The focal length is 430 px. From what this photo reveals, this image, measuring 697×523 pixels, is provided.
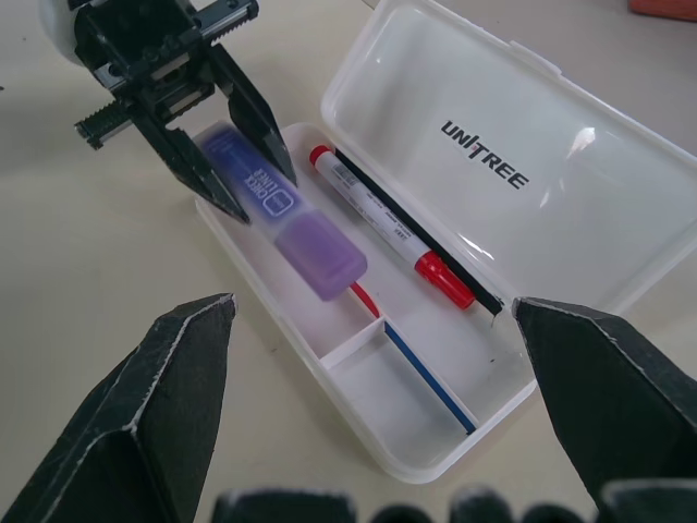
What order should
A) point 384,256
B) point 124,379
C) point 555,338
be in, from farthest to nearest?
1. point 384,256
2. point 555,338
3. point 124,379

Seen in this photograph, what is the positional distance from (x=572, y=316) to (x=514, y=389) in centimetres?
12.7

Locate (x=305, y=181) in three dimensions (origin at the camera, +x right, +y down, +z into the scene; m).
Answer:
(-0.024, -0.048, 0.258)

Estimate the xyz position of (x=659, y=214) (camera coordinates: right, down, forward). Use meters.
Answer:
(0.125, -0.019, 0.170)

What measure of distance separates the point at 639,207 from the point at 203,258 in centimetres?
20.6

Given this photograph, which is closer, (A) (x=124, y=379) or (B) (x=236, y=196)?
(A) (x=124, y=379)

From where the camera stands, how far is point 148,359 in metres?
0.066

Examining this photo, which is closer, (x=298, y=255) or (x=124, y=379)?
(x=124, y=379)

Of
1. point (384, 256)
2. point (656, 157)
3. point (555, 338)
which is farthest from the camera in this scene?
point (384, 256)

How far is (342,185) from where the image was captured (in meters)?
0.249

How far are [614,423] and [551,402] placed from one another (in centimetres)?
1.8

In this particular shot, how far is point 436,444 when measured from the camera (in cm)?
18.1

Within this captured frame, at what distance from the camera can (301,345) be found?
7.84 inches

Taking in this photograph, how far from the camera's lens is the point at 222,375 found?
0.091 m

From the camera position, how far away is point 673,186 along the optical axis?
16.7cm

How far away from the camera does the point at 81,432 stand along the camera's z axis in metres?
0.056

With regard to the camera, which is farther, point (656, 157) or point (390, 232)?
point (390, 232)

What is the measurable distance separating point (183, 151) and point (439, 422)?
0.540 feet

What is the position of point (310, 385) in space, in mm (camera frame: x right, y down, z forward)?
(-16, 57, 196)

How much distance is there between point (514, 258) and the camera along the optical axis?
0.207m

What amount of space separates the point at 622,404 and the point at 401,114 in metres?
0.202

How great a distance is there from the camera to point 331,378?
189mm
